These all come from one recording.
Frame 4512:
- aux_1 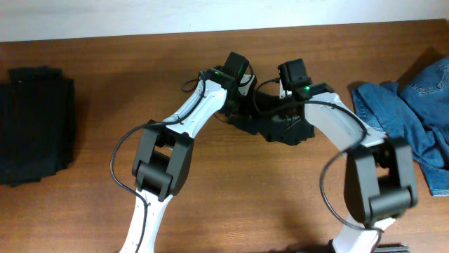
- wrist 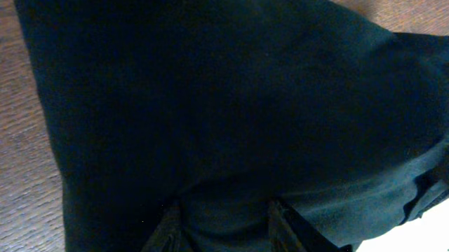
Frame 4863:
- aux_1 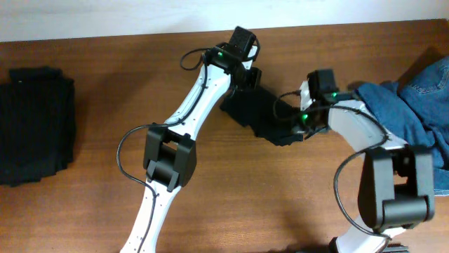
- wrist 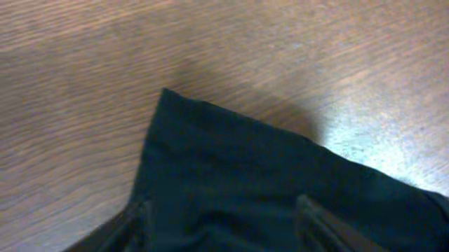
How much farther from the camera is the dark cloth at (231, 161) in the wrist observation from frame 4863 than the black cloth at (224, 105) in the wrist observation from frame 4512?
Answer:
56 millimeters
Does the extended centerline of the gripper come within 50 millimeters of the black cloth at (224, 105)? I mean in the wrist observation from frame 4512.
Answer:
yep
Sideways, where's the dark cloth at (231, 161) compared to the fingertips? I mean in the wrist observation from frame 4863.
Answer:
6 millimeters to the right
